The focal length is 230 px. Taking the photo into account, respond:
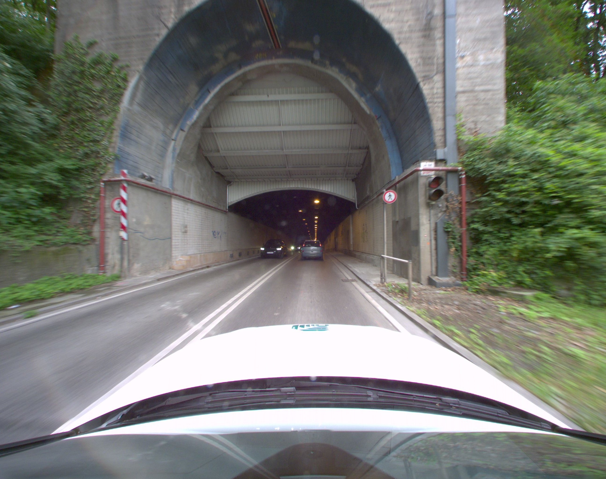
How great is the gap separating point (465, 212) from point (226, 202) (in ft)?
49.2

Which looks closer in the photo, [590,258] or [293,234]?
[590,258]

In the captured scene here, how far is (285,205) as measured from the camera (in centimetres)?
2467

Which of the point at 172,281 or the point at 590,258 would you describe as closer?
the point at 590,258

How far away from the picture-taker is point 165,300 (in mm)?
5720

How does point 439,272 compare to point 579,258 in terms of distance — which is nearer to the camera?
point 579,258

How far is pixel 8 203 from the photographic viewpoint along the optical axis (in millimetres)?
1858

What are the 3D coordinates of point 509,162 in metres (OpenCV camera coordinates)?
(5.30, -1.96, 5.95)

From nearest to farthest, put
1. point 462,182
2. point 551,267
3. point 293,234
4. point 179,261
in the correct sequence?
point 551,267
point 462,182
point 179,261
point 293,234

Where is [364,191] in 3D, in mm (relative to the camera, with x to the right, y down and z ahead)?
(3703, -2969, 14735)

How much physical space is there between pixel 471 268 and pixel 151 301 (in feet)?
29.0

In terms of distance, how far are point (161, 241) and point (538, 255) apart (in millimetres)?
12693

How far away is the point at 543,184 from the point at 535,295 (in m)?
2.65

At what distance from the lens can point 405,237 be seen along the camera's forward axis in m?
8.25

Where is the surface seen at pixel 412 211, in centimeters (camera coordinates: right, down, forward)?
(356, -89, 770)

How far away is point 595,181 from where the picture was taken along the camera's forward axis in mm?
5117

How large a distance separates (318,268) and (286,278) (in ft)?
11.2

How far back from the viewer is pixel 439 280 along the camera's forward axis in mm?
6645

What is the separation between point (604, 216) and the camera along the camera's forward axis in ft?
16.5

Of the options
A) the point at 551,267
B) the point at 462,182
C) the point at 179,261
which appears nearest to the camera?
the point at 551,267

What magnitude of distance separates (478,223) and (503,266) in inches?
51.4

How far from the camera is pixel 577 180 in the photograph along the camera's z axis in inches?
200

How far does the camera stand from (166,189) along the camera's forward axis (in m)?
10.3
